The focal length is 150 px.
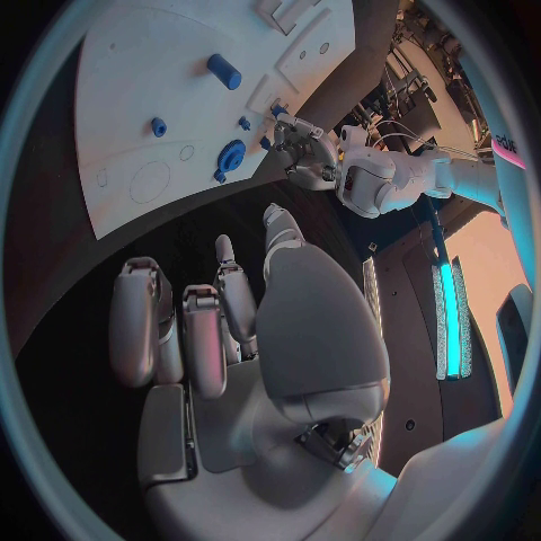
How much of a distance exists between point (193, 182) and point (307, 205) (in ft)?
5.252

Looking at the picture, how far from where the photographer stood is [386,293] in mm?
1503

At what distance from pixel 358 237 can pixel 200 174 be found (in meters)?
2.594

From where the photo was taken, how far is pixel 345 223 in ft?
7.441

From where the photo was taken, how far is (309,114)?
0.323m

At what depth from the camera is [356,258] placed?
2.318m

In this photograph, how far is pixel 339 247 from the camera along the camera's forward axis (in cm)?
198.4

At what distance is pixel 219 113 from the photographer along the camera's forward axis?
0.522ft

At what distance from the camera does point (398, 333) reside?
1.081 meters

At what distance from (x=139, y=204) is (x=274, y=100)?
254 mm

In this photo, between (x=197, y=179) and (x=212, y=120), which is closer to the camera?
(x=212, y=120)

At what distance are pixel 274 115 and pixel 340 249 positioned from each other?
6.727 feet

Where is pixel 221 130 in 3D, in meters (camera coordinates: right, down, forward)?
(-0.069, -0.173, 0.191)

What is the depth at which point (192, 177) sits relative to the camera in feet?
0.749

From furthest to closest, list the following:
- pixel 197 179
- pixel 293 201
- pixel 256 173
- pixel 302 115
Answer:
pixel 293 201 > pixel 256 173 > pixel 302 115 > pixel 197 179

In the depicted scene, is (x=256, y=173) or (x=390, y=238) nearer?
(x=256, y=173)

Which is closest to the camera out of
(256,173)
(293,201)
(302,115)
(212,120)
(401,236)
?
(212,120)

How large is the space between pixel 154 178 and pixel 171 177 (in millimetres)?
31

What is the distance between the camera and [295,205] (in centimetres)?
148.0

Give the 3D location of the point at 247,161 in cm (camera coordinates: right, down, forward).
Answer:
(-4.5, -20.9, 32.9)

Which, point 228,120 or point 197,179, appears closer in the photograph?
point 228,120

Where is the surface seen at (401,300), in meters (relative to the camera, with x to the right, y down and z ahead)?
(1.467, 0.262, 1.243)

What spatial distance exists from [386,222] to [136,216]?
2716mm
